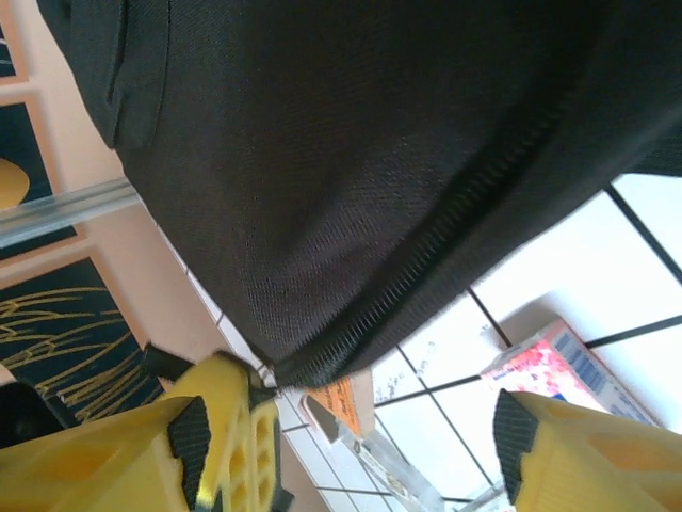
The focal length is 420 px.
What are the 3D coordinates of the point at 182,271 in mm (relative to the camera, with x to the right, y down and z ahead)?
(-288, 20, 765)

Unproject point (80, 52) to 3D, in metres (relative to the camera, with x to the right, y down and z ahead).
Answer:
(-0.156, -0.124, 0.250)

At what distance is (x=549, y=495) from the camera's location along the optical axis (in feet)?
0.23

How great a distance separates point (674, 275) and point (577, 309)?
0.152ft

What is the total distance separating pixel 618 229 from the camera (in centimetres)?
18.1

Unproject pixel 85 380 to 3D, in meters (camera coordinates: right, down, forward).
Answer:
(-0.393, 0.185, 0.644)

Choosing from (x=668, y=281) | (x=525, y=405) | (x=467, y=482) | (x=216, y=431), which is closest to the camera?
(x=525, y=405)

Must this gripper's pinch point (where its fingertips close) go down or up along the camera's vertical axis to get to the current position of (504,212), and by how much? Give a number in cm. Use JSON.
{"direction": "up", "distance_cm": 4.6}

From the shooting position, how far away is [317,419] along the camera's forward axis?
1.566 feet

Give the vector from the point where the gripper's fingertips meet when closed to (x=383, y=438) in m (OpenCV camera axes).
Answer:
(0.041, 0.145, 0.329)

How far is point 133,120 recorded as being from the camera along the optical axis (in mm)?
234

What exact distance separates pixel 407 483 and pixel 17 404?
1.151 feet

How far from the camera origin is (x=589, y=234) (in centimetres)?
19.1

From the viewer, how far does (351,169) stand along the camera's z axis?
0.13m

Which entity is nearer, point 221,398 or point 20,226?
point 221,398

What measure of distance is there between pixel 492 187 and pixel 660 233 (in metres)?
0.11

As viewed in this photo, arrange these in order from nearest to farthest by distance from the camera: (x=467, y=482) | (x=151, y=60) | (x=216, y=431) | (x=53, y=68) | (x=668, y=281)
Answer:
(x=216, y=431)
(x=668, y=281)
(x=151, y=60)
(x=467, y=482)
(x=53, y=68)

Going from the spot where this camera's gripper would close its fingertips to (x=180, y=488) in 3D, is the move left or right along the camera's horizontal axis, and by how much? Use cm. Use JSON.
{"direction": "left", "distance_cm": 3.3}

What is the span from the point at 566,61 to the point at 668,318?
0.14 meters

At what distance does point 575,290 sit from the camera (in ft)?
0.68

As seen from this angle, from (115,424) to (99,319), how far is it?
0.71 meters

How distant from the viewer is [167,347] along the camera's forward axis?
2.317ft

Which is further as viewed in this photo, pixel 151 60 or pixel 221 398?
pixel 151 60

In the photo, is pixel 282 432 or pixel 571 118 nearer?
pixel 571 118

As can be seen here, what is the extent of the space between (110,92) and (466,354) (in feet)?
0.90

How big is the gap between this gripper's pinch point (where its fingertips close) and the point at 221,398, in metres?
0.05

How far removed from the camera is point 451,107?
0.360 feet
